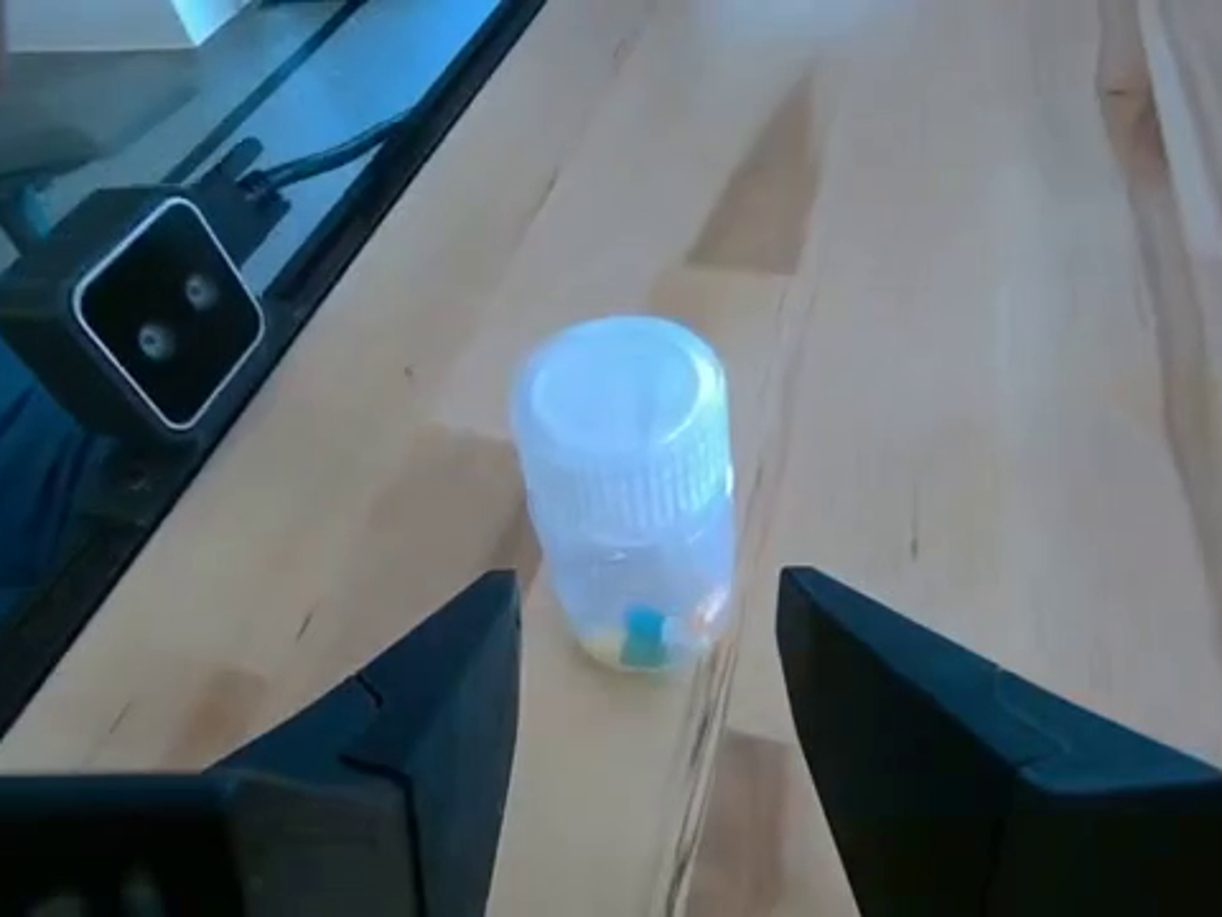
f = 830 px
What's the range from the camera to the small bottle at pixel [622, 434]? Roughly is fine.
Looks like 11 cm.

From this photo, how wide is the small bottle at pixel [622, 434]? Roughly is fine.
Something like 3 cm.

